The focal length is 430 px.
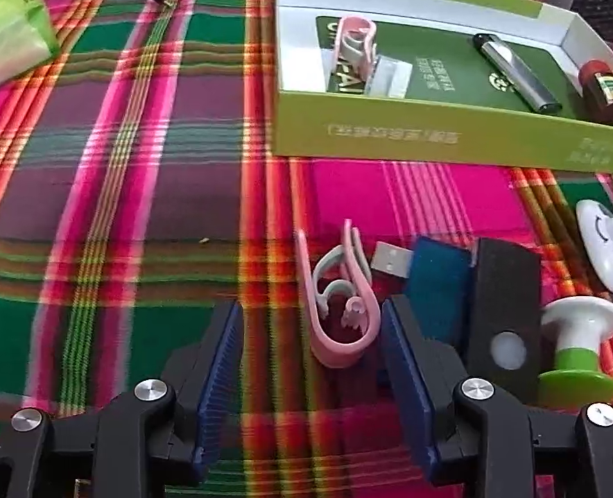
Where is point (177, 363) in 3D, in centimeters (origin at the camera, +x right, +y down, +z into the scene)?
(-2.8, 2.6, 9.0)

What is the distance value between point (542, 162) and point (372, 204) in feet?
0.320

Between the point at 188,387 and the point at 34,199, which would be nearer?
the point at 188,387

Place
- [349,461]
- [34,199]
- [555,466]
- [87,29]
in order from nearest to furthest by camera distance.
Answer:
1. [555,466]
2. [349,461]
3. [34,199]
4. [87,29]

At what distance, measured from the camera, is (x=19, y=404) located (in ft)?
0.370

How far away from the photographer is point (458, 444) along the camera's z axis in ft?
0.235

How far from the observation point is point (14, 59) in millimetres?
184

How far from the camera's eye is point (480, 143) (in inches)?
6.96

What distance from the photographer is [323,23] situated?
0.798 ft

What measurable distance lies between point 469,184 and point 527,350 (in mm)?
89

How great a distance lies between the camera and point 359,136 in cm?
17.1

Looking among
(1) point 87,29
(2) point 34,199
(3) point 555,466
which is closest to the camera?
(3) point 555,466

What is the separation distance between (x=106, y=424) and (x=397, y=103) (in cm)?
14.4

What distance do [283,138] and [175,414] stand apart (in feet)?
0.403

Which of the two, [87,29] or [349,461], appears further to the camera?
[87,29]

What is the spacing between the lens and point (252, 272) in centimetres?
14.9

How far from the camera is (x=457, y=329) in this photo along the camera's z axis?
0.127 meters

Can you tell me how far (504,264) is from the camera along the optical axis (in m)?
0.136

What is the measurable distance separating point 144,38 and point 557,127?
23.5 cm

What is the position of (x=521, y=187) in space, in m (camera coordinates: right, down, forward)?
(0.104, -0.027, 0.186)

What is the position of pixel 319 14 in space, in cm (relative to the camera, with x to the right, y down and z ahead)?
(0.8, -15.2, 24.9)

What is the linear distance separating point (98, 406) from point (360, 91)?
0.184 metres

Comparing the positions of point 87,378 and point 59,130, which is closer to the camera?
point 87,378
